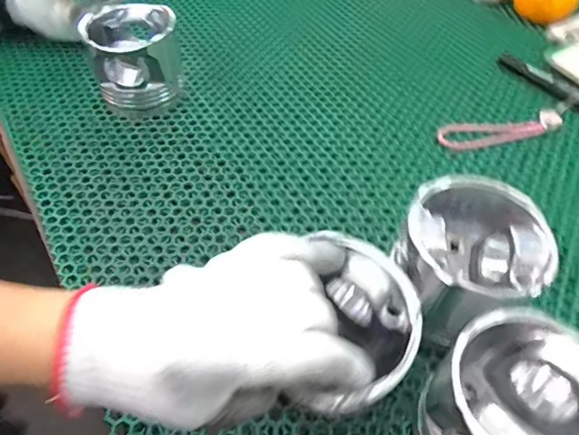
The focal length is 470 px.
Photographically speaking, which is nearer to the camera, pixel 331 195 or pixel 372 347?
pixel 372 347

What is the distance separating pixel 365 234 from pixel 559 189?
7.74 inches

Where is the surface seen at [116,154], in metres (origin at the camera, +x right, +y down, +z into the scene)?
(-0.179, -0.065, 0.468)

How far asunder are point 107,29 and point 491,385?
1.567 ft

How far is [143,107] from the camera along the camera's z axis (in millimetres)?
492

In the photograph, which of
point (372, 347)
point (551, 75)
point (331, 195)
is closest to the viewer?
point (372, 347)

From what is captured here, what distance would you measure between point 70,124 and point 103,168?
0.087 m

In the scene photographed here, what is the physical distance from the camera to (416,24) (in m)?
0.653

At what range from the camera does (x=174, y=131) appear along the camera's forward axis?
1.602 ft

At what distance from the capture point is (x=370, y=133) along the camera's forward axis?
1.643 feet

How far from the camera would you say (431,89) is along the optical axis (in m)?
0.555

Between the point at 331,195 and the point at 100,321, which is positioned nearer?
the point at 100,321

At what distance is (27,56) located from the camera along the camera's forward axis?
0.556 meters

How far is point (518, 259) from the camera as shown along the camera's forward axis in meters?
0.312

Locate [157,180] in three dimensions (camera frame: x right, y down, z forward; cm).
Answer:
(-12.9, -3.6, 44.6)

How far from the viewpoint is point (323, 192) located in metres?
0.445

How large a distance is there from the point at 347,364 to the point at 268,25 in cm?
52.7

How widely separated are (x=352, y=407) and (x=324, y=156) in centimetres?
28.1

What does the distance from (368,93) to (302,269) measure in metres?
0.348

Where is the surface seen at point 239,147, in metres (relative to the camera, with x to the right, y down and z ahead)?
(-0.052, -0.072, 0.476)

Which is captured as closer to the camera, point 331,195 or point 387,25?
point 331,195

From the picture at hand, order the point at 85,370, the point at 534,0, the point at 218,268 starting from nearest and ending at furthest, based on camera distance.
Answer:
the point at 85,370 → the point at 218,268 → the point at 534,0

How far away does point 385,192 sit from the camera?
44.9 centimetres
